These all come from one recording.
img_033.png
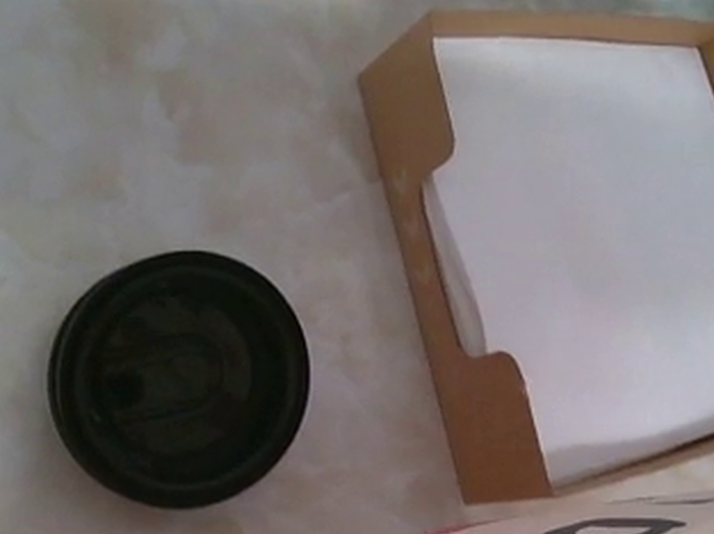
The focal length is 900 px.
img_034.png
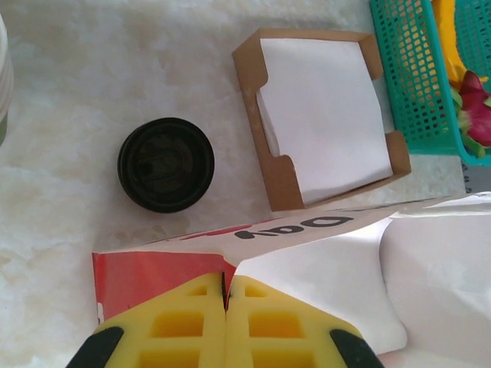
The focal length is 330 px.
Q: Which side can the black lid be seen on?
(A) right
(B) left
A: B
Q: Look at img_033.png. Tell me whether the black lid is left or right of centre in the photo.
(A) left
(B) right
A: A
